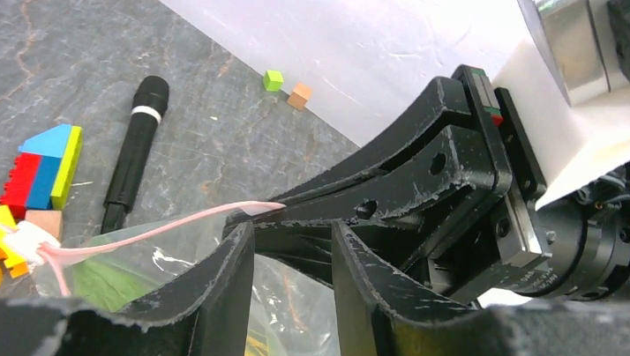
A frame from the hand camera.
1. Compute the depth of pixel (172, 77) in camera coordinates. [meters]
0.580 m.
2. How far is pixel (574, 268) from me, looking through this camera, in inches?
5.8 in.
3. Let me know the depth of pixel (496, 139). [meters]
0.124 m.
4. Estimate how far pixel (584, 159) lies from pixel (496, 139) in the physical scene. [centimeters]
2.5 cm.
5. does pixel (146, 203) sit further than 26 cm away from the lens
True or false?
True.
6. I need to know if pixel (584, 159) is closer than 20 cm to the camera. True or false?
True.
